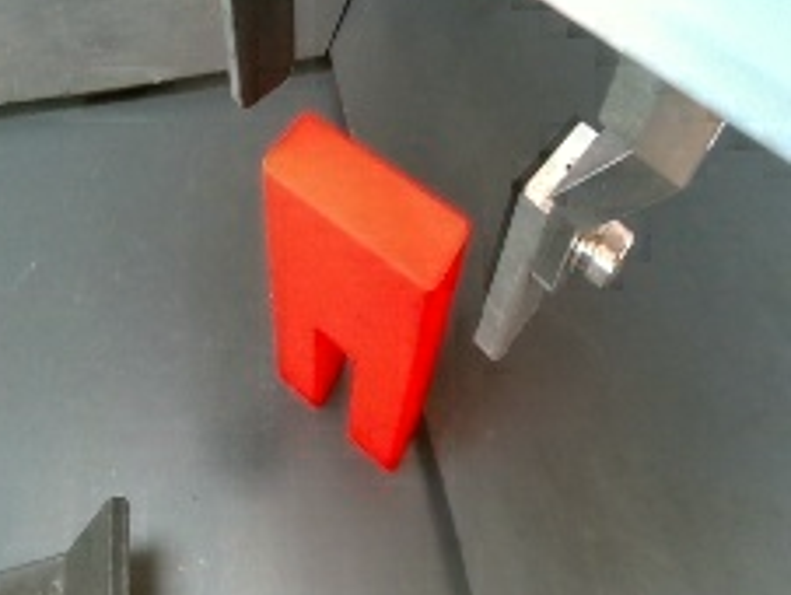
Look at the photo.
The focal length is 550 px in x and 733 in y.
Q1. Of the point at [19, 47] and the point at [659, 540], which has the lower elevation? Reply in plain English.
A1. It's the point at [19, 47].

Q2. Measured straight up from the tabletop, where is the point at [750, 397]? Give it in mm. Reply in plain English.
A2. Its height is 82 mm.

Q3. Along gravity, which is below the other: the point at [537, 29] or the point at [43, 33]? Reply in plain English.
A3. The point at [43, 33] is lower.

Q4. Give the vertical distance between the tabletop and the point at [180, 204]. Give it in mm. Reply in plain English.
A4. Its height is 0 mm.

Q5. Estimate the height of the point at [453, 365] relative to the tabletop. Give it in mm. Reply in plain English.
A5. It's 24 mm up.

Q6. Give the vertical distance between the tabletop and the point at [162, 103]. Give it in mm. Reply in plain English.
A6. Its height is 0 mm.

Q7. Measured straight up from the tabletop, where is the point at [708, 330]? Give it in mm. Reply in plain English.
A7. It's 81 mm up.

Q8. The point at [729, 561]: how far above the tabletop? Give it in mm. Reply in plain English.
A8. It's 66 mm up.

